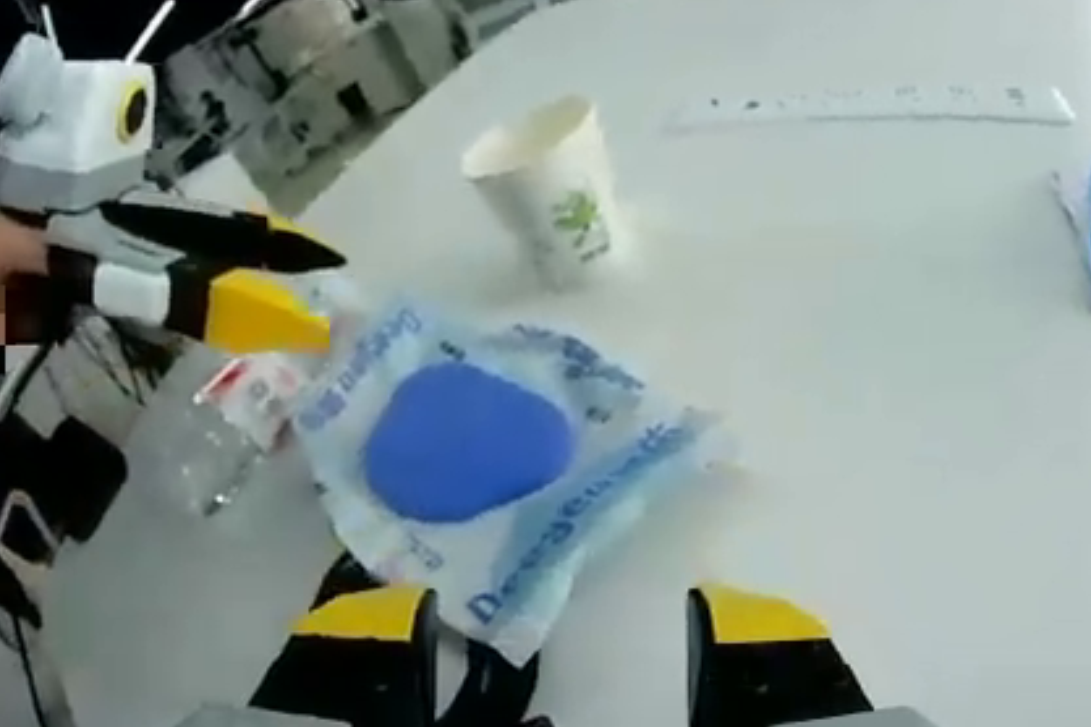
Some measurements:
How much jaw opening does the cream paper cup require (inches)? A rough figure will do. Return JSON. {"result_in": 2}
